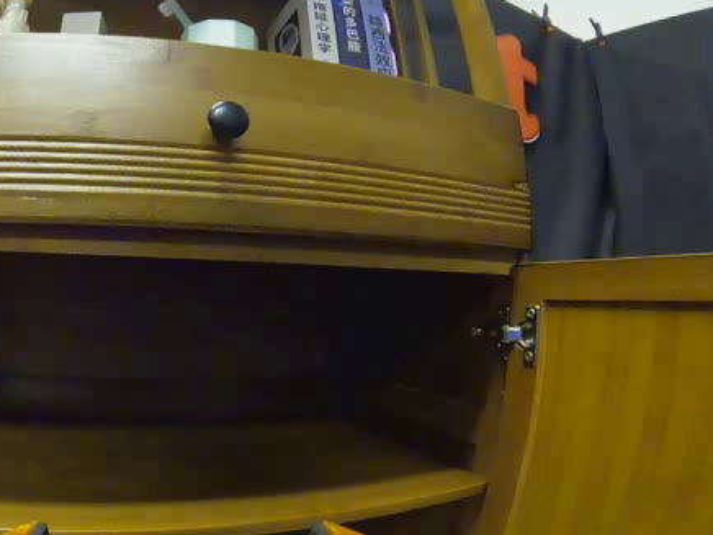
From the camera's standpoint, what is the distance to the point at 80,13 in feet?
1.750

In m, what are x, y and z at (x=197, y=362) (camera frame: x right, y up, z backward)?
(-0.192, -0.133, -0.608)

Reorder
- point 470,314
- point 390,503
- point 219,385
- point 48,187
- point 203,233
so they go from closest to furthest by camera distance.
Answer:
point 48,187 → point 203,233 → point 390,503 → point 470,314 → point 219,385

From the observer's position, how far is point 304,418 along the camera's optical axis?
615 mm

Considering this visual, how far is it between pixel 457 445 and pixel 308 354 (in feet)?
0.897

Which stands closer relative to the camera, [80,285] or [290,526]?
[290,526]

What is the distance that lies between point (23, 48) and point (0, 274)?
14.08 inches

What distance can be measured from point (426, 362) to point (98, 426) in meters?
0.366

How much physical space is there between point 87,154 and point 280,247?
0.449ft

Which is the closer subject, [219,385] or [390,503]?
[390,503]

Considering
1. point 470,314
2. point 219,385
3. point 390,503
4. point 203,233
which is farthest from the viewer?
point 219,385

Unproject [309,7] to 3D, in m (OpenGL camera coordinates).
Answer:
(-0.034, 0.383, -0.609)

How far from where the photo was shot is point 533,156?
1052 millimetres

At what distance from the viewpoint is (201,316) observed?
0.613 m

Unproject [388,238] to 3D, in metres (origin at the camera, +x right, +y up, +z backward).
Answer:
(0.023, 0.023, -0.364)

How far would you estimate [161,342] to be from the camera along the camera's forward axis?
587mm

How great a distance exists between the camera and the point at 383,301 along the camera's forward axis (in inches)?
24.13

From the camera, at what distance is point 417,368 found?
1.784 ft

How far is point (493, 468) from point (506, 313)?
15.0cm

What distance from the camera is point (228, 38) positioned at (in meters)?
0.471

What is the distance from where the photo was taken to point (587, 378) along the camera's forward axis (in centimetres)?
34.8

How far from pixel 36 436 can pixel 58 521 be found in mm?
215

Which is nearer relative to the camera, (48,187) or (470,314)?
(48,187)
